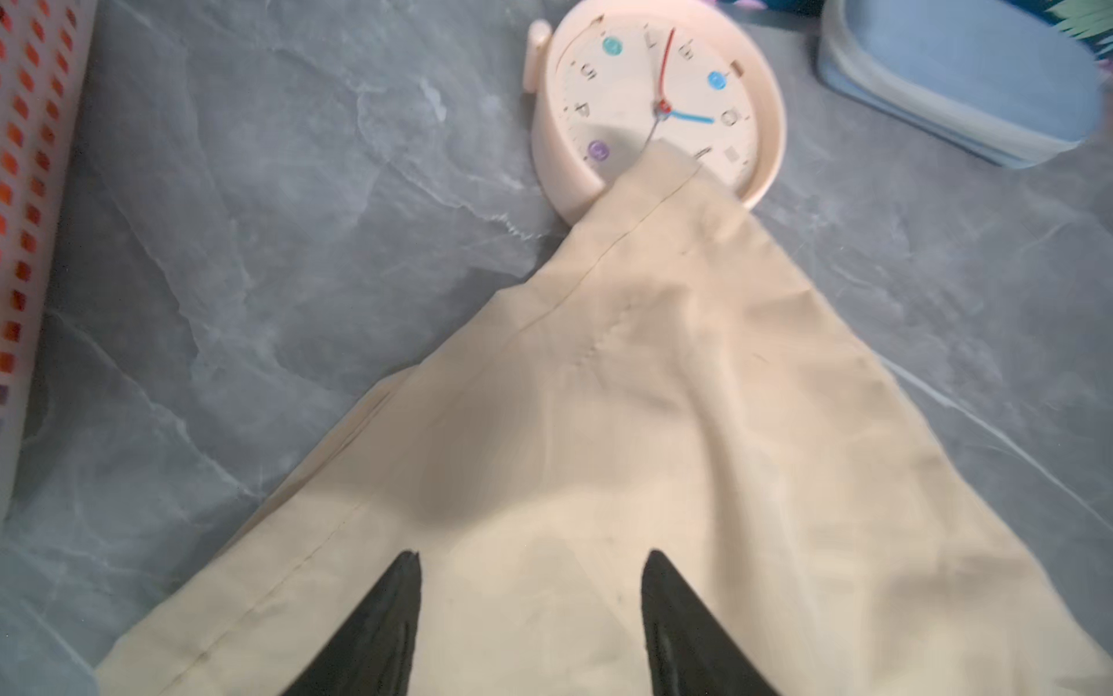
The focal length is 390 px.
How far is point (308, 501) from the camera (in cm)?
15.5
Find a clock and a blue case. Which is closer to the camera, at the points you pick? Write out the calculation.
Clock: at (643, 71), depth ~ 19.7 cm
Blue case: at (968, 68), depth ~ 23.8 cm
Comparison: 19.7 < 23.8
Closer to the camera: clock
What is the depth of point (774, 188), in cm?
23.5
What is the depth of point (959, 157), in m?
0.268
